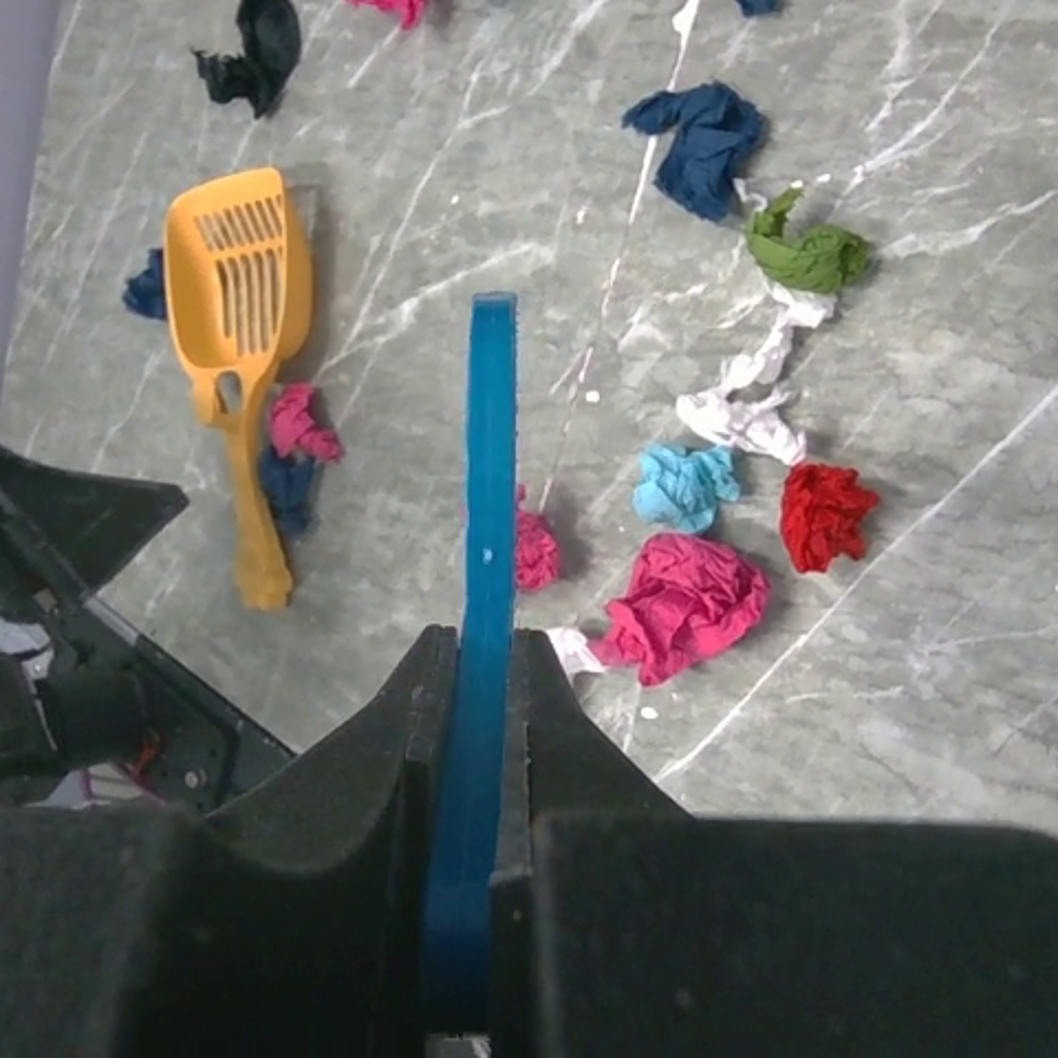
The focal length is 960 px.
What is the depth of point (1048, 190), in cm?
32.5
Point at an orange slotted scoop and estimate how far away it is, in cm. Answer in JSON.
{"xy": [236, 258], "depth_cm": 55.3}
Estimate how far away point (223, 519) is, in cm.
58.6
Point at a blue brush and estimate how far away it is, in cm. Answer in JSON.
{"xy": [477, 721], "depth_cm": 10.4}
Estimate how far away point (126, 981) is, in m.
0.03
